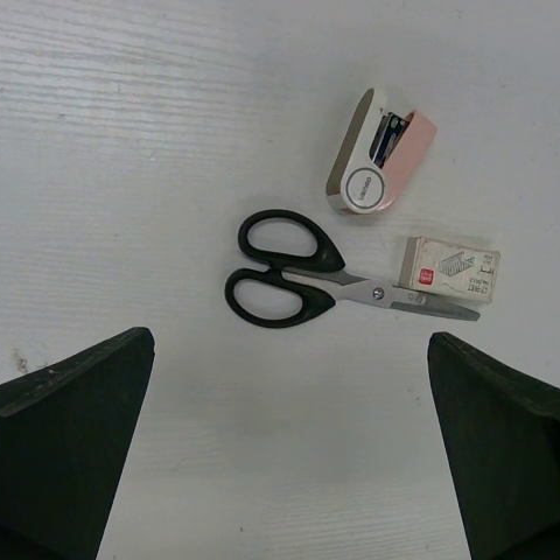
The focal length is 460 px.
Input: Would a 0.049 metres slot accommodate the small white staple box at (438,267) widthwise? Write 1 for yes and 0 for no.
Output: 1
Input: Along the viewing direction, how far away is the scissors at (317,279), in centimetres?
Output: ~25.5 centimetres
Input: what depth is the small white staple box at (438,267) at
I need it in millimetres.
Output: ~258 millimetres
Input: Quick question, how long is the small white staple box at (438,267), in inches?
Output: ~2.2 inches
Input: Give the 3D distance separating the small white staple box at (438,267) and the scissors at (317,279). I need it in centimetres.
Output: ~6.8 centimetres
